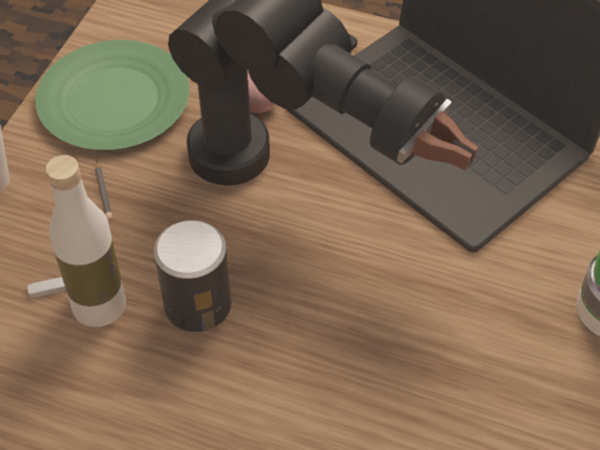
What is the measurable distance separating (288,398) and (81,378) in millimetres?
220

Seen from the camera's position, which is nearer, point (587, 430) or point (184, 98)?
point (587, 430)

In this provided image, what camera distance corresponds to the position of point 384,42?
4.798 feet

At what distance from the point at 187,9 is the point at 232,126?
0.318 metres

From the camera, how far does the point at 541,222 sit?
50.79 inches

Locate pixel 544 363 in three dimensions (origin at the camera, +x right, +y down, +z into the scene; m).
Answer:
(0.259, 0.147, 1.174)

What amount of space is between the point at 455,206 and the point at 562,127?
18.1 cm

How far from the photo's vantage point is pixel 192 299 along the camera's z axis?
3.760ft

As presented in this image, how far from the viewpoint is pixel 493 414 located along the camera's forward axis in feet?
3.730

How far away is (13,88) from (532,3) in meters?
1.502

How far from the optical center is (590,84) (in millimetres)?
1286

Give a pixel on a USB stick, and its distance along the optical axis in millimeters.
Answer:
[46, 287], 1228 millimeters

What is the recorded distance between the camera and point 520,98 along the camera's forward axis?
1381 mm

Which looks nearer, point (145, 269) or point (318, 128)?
point (145, 269)

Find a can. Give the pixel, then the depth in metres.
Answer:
(193, 276), 1.116 metres

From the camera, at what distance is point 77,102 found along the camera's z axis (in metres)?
1.410

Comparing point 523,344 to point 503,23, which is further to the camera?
point 503,23

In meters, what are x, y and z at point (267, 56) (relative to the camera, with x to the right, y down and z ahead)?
(-0.032, -0.168, 1.103)

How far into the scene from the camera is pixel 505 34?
134.7 cm
